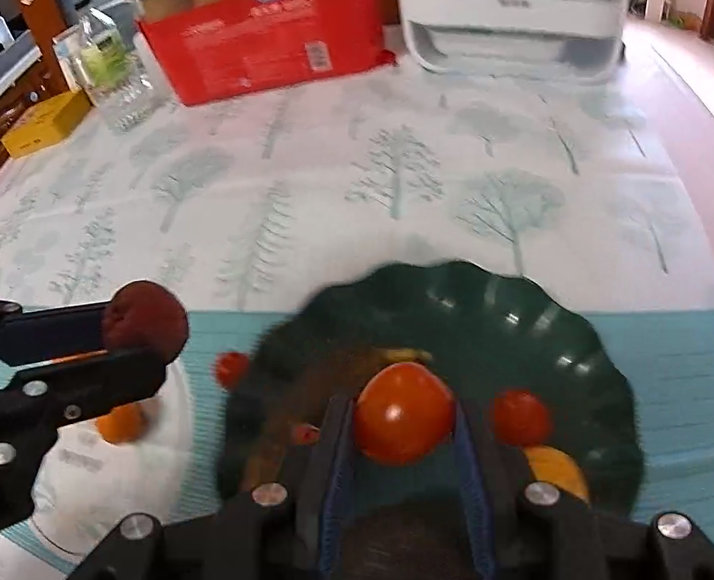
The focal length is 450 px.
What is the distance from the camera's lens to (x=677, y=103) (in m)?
0.392

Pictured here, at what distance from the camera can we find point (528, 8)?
361 millimetres

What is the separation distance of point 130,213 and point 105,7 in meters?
0.364

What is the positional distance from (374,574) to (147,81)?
0.662 m

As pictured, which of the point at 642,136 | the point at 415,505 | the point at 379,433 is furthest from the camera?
the point at 642,136

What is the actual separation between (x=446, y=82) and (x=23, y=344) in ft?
1.566

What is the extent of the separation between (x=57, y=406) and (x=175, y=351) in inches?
1.93

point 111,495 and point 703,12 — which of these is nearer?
point 111,495

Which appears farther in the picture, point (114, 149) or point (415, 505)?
point (114, 149)

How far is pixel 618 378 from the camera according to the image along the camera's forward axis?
0.218 m

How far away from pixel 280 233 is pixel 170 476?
0.691 ft

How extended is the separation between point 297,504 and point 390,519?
0.123 meters

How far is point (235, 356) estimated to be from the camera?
0.929 feet

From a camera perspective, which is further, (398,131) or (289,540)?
(398,131)

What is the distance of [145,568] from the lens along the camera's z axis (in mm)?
58

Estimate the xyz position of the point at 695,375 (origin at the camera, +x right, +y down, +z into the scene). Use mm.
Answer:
(223, 58, 229)

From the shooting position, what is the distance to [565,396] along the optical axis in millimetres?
233

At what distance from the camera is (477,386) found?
0.828 ft

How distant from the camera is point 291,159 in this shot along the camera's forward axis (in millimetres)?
425

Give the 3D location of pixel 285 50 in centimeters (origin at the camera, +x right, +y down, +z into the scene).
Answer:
(-9.0, -28.2, 47.0)

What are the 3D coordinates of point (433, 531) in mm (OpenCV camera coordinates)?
(32, 107, 175)

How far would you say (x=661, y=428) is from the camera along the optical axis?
21.8 cm

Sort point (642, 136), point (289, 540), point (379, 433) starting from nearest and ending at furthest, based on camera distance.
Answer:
1. point (289, 540)
2. point (379, 433)
3. point (642, 136)
